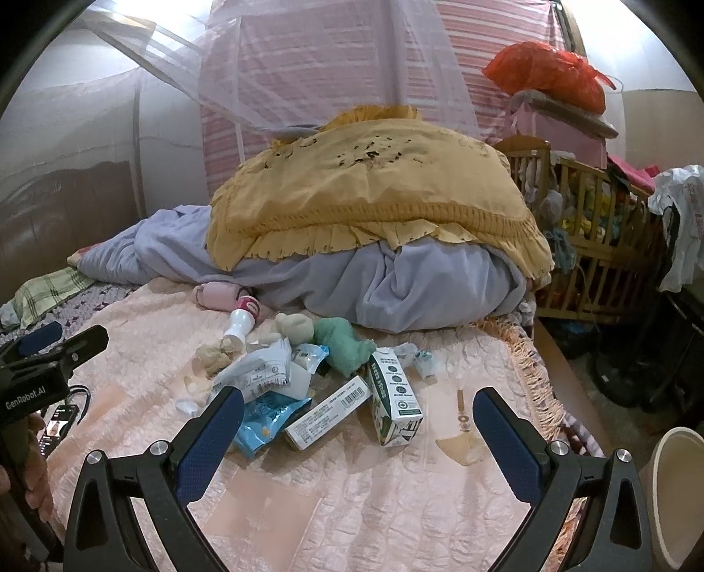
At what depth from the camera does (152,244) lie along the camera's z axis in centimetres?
63.4

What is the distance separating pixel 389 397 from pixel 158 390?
0.34 meters

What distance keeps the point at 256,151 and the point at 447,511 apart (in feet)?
5.36

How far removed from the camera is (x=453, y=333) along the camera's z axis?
400mm

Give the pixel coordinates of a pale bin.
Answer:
(678, 497)

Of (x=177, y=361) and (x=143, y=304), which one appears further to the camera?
(x=143, y=304)

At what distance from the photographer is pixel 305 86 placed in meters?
0.43

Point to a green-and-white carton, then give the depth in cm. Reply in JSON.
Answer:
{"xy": [394, 392], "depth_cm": 26.9}

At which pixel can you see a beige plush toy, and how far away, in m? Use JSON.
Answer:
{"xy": [293, 326], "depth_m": 0.352}

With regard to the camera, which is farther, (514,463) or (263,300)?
(263,300)

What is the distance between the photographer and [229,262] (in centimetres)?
51.4

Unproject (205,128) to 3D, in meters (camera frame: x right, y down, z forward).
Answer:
(-0.926, -1.140, 1.216)

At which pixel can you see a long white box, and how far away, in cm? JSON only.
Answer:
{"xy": [328, 418], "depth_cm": 26.2}

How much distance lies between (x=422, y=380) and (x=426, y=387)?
0.042ft

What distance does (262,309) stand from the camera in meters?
0.52

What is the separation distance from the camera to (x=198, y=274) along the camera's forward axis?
57.0 cm

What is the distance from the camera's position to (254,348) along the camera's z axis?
332mm

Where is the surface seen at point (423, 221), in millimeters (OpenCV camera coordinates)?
(102, -135, 380)

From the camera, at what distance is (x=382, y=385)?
279mm

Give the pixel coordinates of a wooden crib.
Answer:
(590, 247)

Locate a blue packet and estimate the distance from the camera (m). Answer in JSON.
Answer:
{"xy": [269, 416], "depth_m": 0.282}

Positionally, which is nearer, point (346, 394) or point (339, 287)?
point (346, 394)

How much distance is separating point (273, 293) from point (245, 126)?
1.259ft
